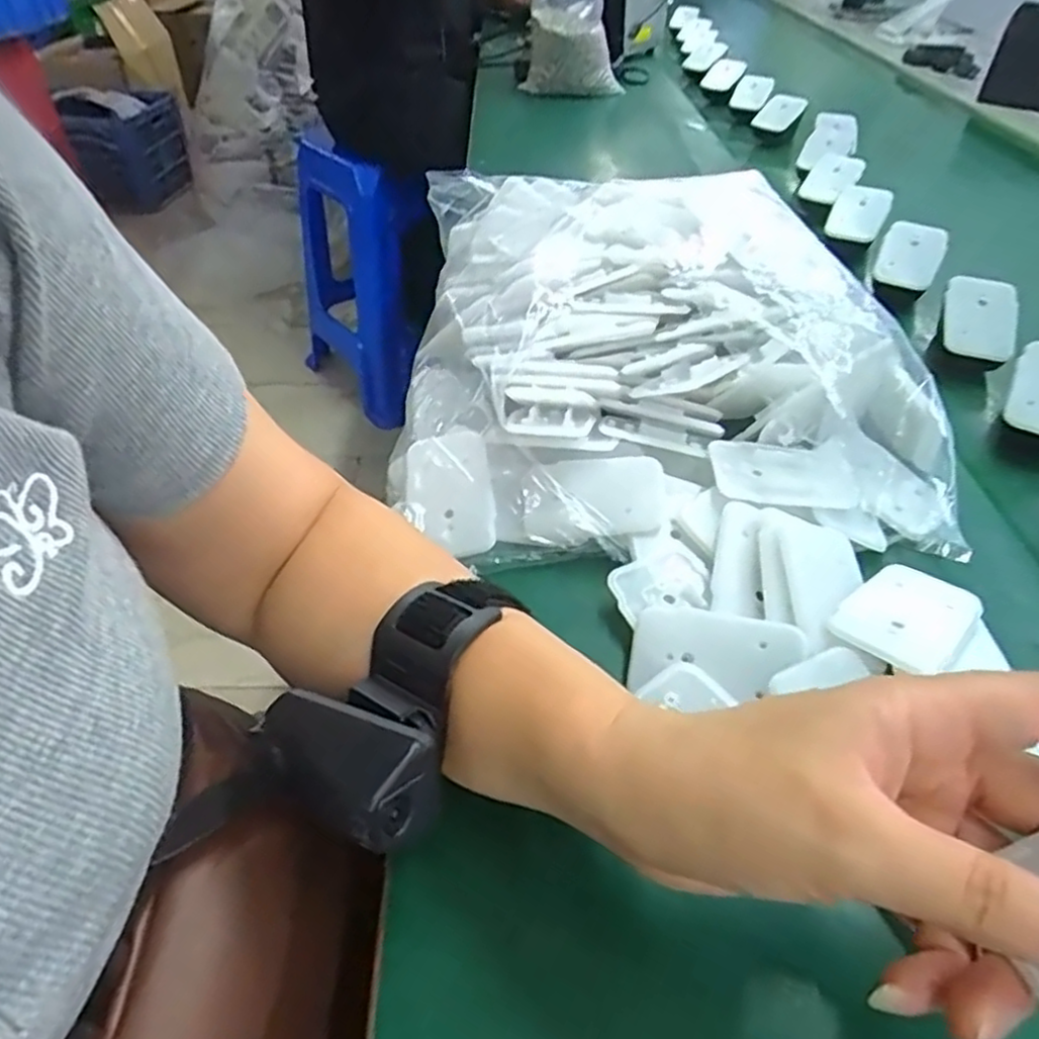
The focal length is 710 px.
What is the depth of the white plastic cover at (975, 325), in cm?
48.7
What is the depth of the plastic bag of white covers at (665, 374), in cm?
43.2
